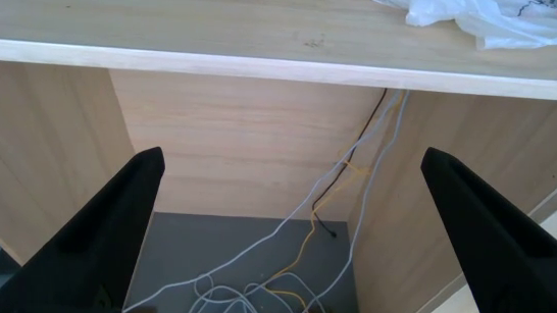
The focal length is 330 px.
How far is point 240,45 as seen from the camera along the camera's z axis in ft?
0.970

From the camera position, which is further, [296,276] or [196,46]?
[296,276]

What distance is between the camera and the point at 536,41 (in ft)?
0.967

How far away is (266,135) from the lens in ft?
3.253

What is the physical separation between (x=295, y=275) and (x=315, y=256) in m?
0.102

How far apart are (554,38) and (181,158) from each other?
940 mm

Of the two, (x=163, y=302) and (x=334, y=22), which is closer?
(x=334, y=22)

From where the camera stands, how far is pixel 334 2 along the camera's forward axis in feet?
1.238

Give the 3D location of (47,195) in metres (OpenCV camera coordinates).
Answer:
(-0.443, 0.075, 0.635)

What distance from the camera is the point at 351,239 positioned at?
3.955 feet

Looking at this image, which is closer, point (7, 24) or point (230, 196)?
point (7, 24)

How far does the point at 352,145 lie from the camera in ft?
3.316

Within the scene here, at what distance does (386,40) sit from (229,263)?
97.8 cm

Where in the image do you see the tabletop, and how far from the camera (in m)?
(200, 22), 0.321 m

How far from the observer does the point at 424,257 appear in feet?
2.364

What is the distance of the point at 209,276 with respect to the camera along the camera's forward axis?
43.36 inches

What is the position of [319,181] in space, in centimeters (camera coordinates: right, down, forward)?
(13.6, 8.9, 112.9)

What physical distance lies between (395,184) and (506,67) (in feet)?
1.977
